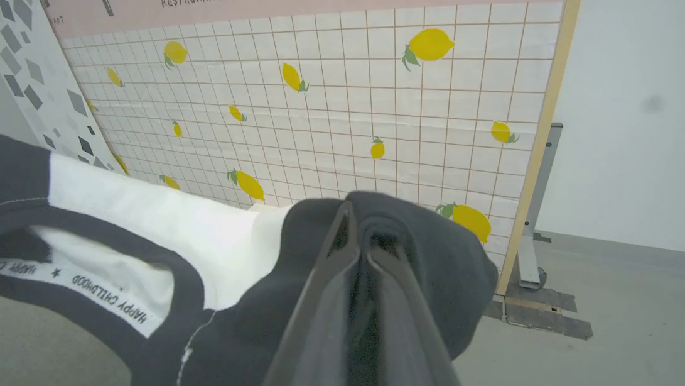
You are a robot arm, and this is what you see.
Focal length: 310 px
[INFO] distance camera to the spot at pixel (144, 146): 0.98 meters
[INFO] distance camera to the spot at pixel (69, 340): 0.33 meters
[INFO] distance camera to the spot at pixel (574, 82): 0.59 meters
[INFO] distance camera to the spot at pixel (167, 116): 0.86 meters
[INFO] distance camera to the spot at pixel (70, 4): 0.77 meters
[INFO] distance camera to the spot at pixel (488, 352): 0.63 meters
